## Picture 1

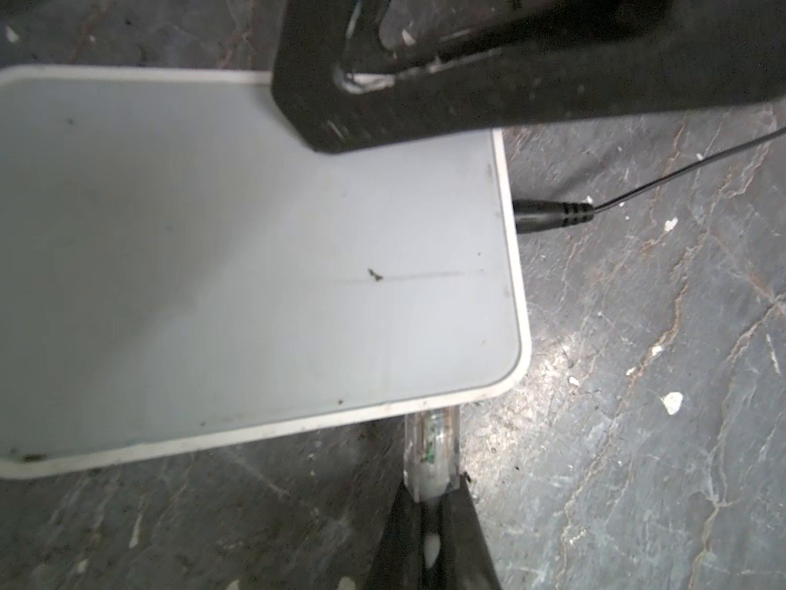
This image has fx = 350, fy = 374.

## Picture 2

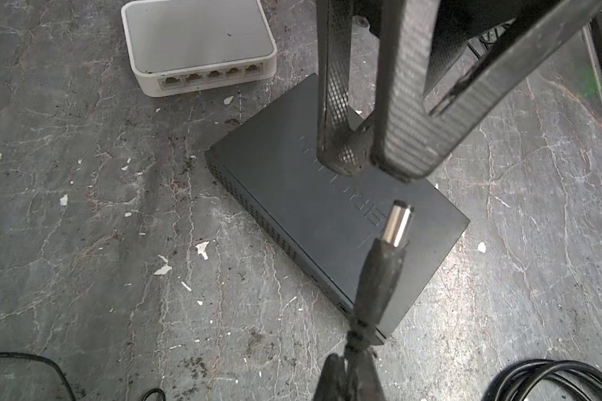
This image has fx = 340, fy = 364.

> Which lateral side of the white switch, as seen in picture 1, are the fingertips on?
right
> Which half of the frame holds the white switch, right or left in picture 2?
left
